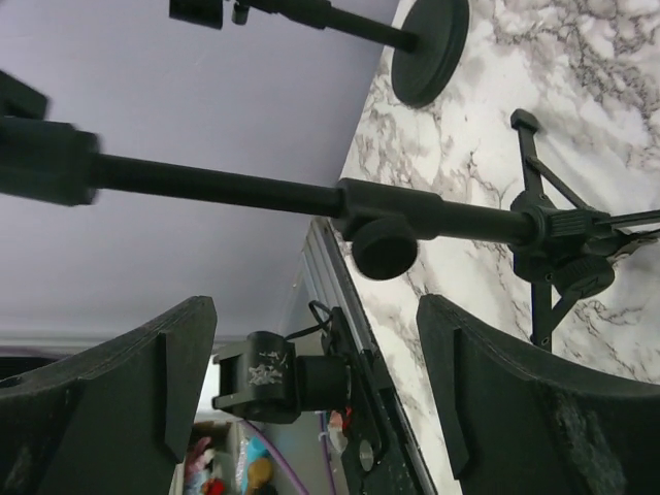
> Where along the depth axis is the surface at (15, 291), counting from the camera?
The depth is 63.7 centimeters.
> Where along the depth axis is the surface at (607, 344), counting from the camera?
The depth is 20.5 centimeters.
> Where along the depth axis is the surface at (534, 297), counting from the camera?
The depth is 18.9 centimeters.
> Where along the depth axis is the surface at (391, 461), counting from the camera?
The depth is 38.2 centimeters.
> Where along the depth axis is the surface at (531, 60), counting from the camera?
The depth is 27.1 centimeters.
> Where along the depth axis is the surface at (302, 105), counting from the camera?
The depth is 55.9 centimeters.
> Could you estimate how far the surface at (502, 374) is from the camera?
Around 7.5 centimeters.
